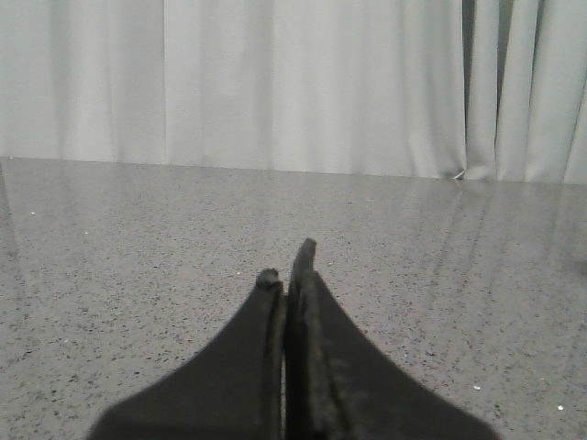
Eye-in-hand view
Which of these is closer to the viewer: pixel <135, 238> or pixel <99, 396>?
pixel <99, 396>
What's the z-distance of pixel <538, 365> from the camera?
approx. 28.8 centimeters
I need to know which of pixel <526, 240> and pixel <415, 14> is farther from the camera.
pixel <415, 14>
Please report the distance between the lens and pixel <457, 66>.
approx. 73.1 centimeters
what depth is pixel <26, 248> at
approx. 42.6 centimeters
